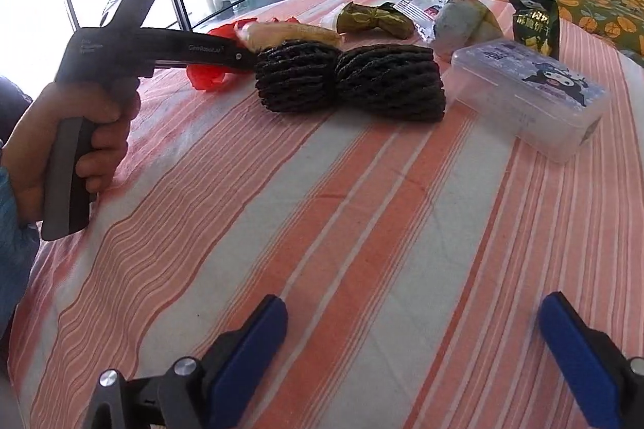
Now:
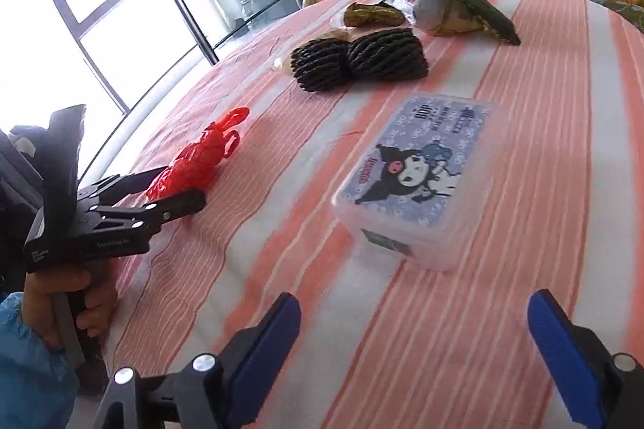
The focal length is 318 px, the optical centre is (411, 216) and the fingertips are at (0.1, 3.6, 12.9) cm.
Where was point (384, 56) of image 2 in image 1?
[390, 82]
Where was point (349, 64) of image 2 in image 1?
[337, 84]
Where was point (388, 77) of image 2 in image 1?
[391, 113]
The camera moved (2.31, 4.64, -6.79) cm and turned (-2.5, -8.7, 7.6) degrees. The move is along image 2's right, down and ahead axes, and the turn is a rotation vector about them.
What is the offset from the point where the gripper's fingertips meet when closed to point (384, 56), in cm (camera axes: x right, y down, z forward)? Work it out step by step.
Match in image 1: (390, 82)
Lens distortion: large, but it mostly cancels out here
Without the rotation = (390, 82) rotated by (2.5, 8.7, -7.6) degrees = (420, 67)
Shift in x = 420 - 384 = 36 px
Pixels from centre = 420 - 411 = 9 px
Depth = (focal length * move right - pixels from centre * move ahead) / shift = (318 * 2.31 - 9 * (-6.79)) / 36 = (734.58 - (-61.11)) / 36 = 795.69 / 36 = 22.1 cm
Right of the camera: about -2.1 cm
Down from the camera: about -12.3 cm
Offset = (right, down, depth) - fingertips = (-2.1, -12.3, 22.1) - (0.1, 3.6, 12.9) = (-2.2, -15.9, 9.2) cm
Would the fingertips close on that exact spot? no
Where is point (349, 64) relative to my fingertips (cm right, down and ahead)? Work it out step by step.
Match in image 1: (337, 84)
Lens distortion: large, but it mostly cancels out here
Without the rotation = (337, 84) rotated by (2.5, 8.7, -7.6) degrees = (368, 79)
Shift in x = 368 - 349 = 19 px
Pixels from centre = 368 - 411 = -43 px
Depth = (focal length * move right - pixels from centre * move ahead) / shift = (318 * 2.31 - (-43) * (-6.79)) / 19 = (734.58 - 291.97) / 19 = 442.61 / 19 = 23.3 cm
Right of the camera: about -5.0 cm
Down from the camera: about -12.3 cm
Offset = (right, down, depth) - fingertips = (-5.0, -12.3, 23.3) - (0.1, 3.6, 12.9) = (-5.1, -15.9, 10.4) cm
Would the fingertips close on that exact spot? no
